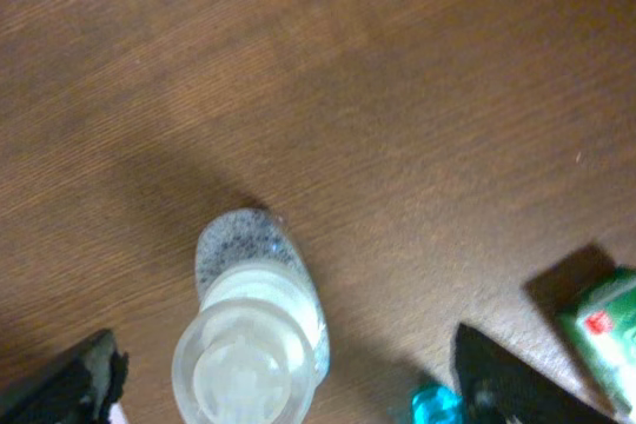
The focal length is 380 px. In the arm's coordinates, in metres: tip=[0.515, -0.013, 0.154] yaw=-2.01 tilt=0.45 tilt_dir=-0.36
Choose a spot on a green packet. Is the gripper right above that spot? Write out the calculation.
Green packet: pixel (604, 323)
Spot straight below the gripper: (269, 349)
Gap right in the image ≈ 0.189 m
Gap up in the image ≈ -0.027 m (as if seen from straight overhead; perspective puts the point's pixel above the landing spot)
Image right, in the arm's axes = (cos(yaw), sin(yaw)) = (cos(-2.01), sin(-2.01)) = (-0.425, -0.905)
Image up, in the arm's axes = (-sin(yaw), cos(yaw)) = (0.905, -0.425)
Move = gap right · image right + gap up · image up = 0.189 · (-0.425, -0.905) + (-0.027) · (0.905, -0.425) = (-0.105, -0.160) m
Target = tip + move = (0.515, -0.013) + (-0.105, -0.160) = (0.410, -0.173) m
Length of the move = √((-0.105)² + (-0.160)²) = 0.191 m
Lined up (within 0.02 m)? 0.191 ≥ 0.02, so no
